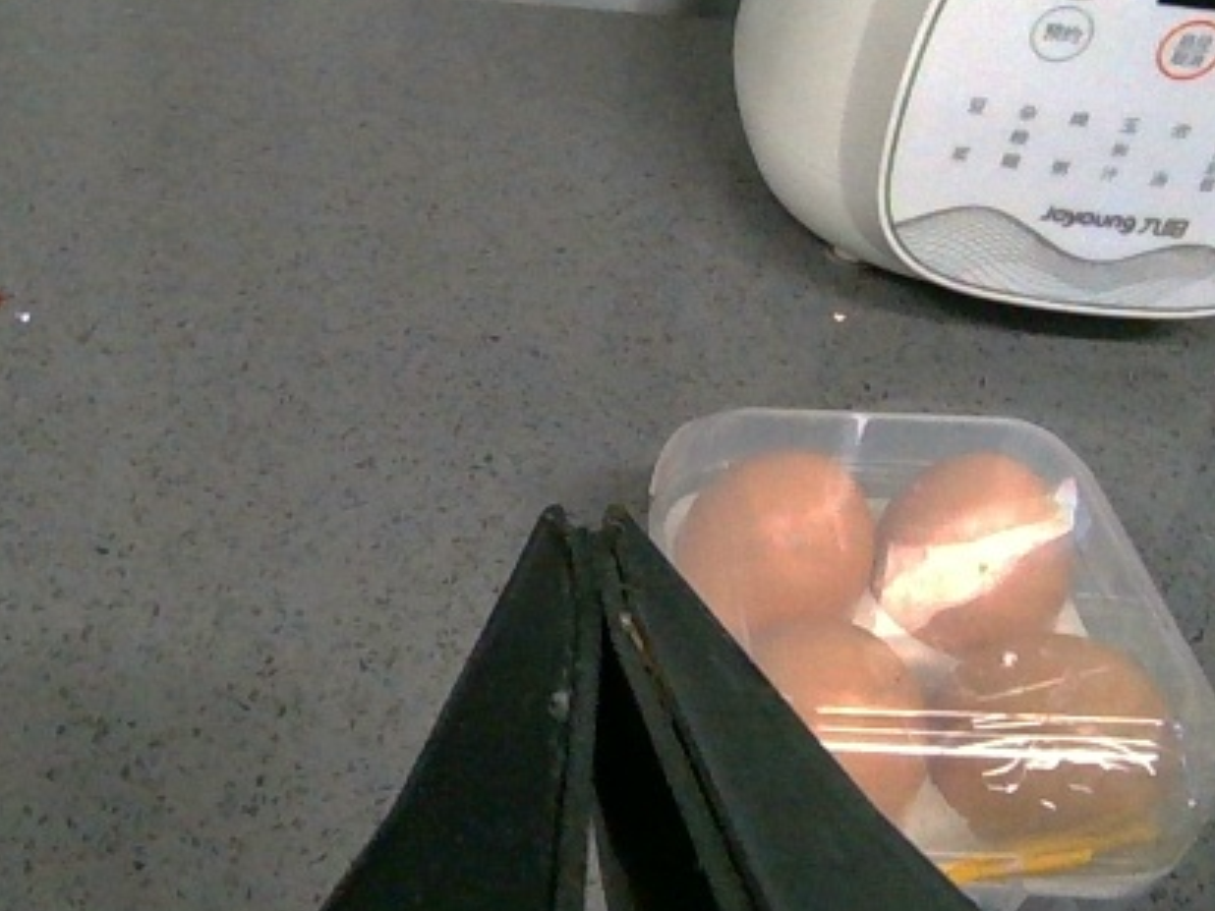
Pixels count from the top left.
Prompt: How wide must the gripper open to fit around the egg @ (977, 535)? (in centimetres) Answer in JSON.
Response: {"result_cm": 4}

Prompt: Now find how far the egg @ (977, 535) is from the box @ (1089, 773). (in centimetres) Answer in JSON.
Response: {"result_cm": 5}

Prompt: Give the depth of the box relative to the camera. (in centimetres) Answer in JSON.
Response: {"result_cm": 20}

